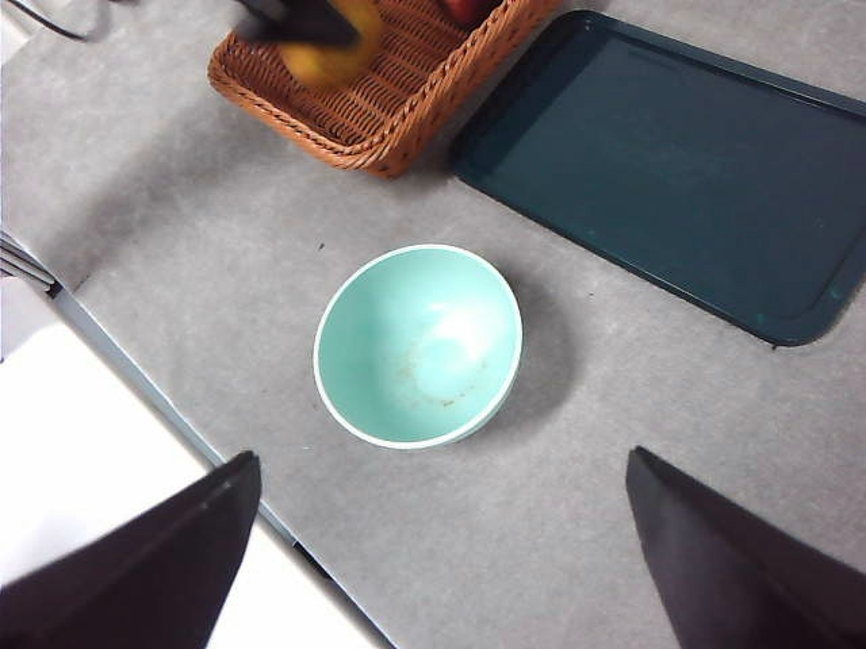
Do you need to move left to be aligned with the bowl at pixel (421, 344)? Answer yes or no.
yes
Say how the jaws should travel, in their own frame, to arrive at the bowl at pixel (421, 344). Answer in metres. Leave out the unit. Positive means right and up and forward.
-0.01, -0.08, 0.26
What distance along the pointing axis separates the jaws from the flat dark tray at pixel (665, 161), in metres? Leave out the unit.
0.30
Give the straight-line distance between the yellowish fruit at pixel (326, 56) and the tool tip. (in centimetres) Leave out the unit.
39
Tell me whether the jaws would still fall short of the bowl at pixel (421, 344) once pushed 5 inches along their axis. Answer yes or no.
yes
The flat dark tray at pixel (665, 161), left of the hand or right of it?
right
